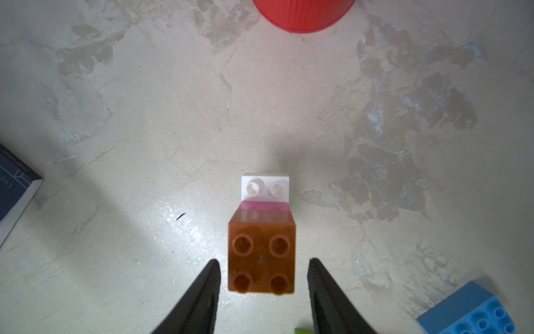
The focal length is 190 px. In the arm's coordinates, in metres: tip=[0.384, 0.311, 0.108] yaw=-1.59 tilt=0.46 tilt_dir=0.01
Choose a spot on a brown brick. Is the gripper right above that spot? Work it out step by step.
Brown brick: at (262, 253)
Spot straight below the gripper: (265, 272)
Offset right in the image ≈ -0.001 m
Offset up in the image ≈ 0.012 m
Image right, in the arm's axes = (cos(yaw), sin(yaw)) = (cos(-1.59), sin(-1.59)) = (-0.019, -1.000)
Image up, in the arm's axes = (-sin(yaw), cos(yaw)) = (1.000, -0.019)
Move = offset right × image right + offset up × image up = -0.001 × (-0.019, -1.000) + 0.012 × (1.000, -0.019) = (0.012, 0.001) m
Target = tip + move = (0.384, 0.311) + (0.012, 0.001) = (0.396, 0.312) m
Distance to move = √(0.012² + 0.001²) = 0.012 m
Lined up (within 0.02 m)? 0.012 < 0.02, so yes
